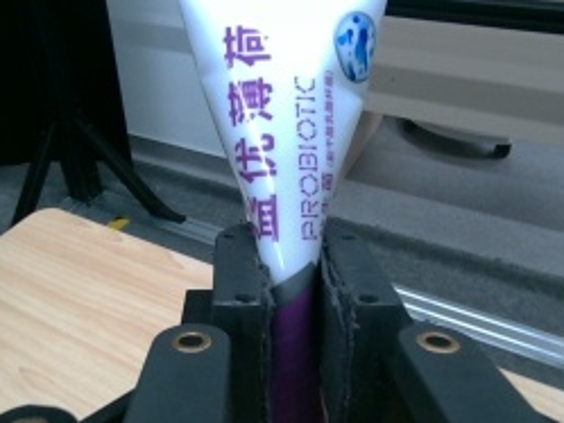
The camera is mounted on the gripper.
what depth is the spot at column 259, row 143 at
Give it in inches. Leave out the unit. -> 3.3
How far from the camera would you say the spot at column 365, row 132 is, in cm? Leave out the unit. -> 178.5
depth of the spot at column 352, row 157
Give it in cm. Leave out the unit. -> 172.0
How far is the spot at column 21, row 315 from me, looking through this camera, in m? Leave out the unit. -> 0.438
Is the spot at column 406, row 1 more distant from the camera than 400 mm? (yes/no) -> yes
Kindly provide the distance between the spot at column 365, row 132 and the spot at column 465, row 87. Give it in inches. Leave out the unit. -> 22.4
